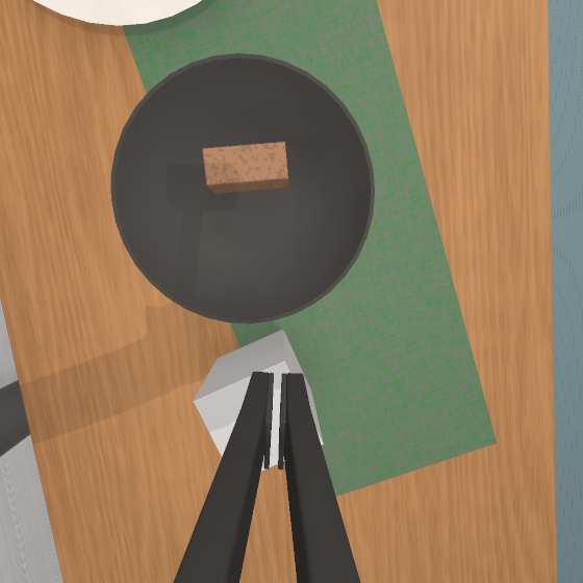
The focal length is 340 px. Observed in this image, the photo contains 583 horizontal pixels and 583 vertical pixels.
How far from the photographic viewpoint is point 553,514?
1.179 feet

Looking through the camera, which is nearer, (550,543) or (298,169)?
(298,169)

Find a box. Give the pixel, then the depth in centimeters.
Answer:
(233, 383), 23.3 centimeters

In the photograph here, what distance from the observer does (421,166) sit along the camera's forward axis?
0.311 meters

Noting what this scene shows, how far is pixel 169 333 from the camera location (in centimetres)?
32.2

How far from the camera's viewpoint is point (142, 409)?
1.082 feet

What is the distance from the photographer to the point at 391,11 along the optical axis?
29.4 centimetres

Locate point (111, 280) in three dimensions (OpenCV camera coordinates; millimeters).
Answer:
(-163, -10, 314)

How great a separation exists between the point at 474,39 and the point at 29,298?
45.6 cm

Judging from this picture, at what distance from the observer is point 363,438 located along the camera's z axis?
34.1cm

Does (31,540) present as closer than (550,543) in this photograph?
No

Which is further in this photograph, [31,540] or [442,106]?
[31,540]

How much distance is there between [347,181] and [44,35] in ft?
0.919

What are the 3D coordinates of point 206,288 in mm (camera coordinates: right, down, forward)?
(-70, -2, 286)

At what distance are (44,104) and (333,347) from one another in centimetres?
33.0

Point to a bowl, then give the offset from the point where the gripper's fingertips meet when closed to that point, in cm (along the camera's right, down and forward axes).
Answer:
(246,230), offset (-3.4, -9.9, 15.9)

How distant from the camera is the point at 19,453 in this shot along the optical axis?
0.649 metres

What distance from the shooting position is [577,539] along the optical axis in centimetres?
117.9

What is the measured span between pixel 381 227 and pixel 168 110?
20.0 centimetres
